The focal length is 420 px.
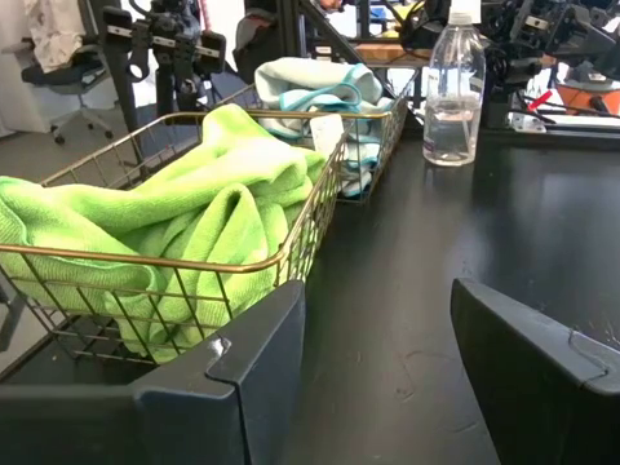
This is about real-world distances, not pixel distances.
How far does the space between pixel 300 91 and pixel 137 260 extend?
1.189 feet

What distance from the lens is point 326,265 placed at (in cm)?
42.9

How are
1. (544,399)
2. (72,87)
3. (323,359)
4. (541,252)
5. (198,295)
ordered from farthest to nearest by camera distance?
(72,87) > (541,252) > (323,359) > (198,295) > (544,399)

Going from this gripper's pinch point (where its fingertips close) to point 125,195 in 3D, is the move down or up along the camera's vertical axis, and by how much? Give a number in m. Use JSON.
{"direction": "up", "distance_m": 0.044}

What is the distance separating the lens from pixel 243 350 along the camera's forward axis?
0.224 feet

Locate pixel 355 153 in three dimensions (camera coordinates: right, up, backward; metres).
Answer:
(0.055, 0.095, -0.499)

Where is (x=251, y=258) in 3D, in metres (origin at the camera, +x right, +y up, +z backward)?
(-0.040, -0.018, -0.294)

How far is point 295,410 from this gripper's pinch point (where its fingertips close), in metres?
0.208

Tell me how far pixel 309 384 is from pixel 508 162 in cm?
50.2

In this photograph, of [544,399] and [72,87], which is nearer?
[544,399]

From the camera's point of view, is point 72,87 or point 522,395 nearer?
point 522,395

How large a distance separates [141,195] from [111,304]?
0.254 ft

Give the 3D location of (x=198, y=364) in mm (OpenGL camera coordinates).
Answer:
(-17, -20, -65)

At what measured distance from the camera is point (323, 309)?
0.371m

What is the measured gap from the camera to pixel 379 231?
0.478m

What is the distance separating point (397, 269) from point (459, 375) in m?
0.136

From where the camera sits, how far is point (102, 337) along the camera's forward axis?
34.6 centimetres

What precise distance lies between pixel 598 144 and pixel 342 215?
18.58 inches

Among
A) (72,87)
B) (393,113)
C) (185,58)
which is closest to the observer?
(393,113)

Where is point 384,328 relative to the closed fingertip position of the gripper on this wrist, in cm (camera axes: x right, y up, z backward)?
(4.1, -6.2, -23.6)

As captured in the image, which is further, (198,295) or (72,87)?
(72,87)

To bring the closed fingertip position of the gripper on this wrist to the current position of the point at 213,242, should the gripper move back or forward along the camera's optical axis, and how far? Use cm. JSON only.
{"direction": "forward", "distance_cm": 18.5}

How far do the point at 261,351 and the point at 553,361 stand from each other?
0.046 metres

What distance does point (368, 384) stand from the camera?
0.299 meters

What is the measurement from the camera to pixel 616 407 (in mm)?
50

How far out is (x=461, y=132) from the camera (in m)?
0.540

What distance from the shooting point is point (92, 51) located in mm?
3596
